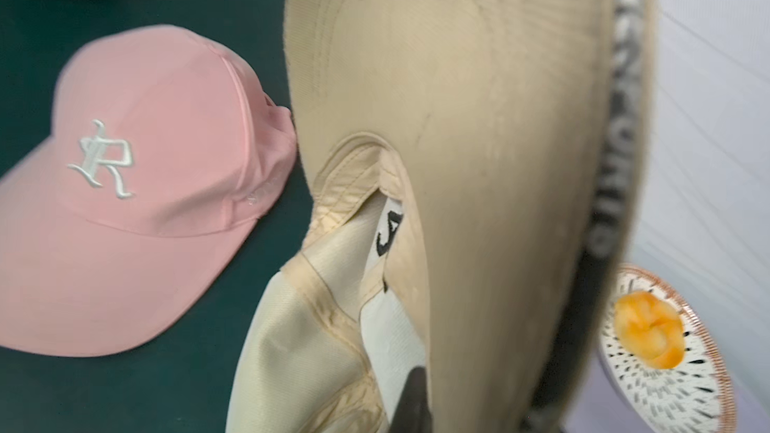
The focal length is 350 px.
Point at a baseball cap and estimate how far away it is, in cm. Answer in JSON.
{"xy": [85, 253], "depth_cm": 26.1}
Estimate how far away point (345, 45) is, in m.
0.123
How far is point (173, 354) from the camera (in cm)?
26.7
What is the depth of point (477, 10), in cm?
6.9
